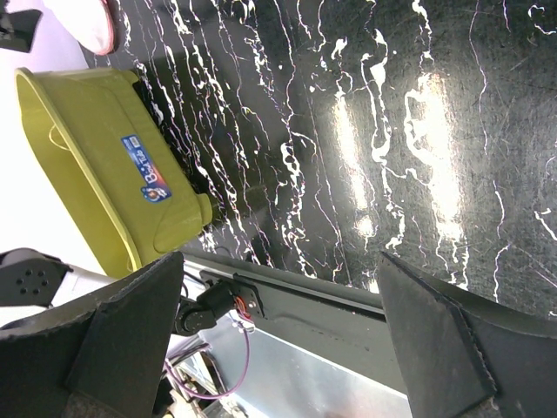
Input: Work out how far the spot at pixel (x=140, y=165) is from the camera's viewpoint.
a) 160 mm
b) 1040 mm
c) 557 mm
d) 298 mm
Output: c) 557 mm
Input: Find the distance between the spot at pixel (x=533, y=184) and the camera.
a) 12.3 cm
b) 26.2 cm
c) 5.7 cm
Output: b) 26.2 cm
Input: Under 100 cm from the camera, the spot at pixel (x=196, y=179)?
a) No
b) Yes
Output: b) Yes
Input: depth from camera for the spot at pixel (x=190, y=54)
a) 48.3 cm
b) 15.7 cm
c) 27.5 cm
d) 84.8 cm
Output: a) 48.3 cm
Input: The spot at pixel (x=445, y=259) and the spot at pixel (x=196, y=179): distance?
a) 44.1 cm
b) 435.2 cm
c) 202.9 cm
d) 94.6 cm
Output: a) 44.1 cm
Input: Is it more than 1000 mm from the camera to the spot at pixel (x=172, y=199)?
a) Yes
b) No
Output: b) No
